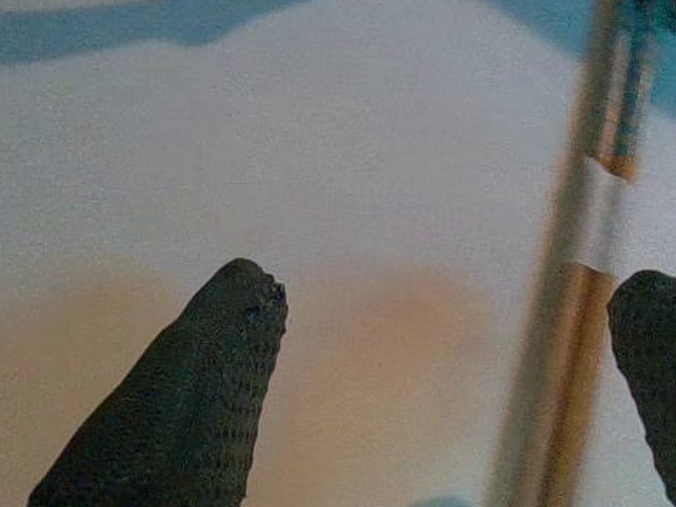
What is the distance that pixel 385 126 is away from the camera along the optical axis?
17.3cm

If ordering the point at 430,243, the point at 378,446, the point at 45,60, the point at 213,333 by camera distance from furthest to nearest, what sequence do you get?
the point at 45,60 > the point at 430,243 > the point at 378,446 > the point at 213,333

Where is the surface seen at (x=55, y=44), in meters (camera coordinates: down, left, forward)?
(-0.068, 0.092, 0.197)

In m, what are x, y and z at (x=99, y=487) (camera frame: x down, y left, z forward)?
(0.023, 0.023, 0.059)

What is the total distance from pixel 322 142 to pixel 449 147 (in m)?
0.037

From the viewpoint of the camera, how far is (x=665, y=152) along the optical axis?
162 mm

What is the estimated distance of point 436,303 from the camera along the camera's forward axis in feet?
0.482

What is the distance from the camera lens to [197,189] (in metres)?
0.168

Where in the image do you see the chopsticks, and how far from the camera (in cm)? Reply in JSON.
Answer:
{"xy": [568, 340], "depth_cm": 14.0}

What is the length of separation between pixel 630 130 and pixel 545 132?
0.085ft

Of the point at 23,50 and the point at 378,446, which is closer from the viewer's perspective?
the point at 378,446

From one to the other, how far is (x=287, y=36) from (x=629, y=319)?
14.5 cm

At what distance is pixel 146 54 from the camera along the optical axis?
19.3 cm

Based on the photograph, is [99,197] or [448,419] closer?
[448,419]

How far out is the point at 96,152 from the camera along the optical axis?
0.177 m

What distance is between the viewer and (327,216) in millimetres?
160

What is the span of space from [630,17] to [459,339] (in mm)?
129

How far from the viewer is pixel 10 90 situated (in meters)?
0.190
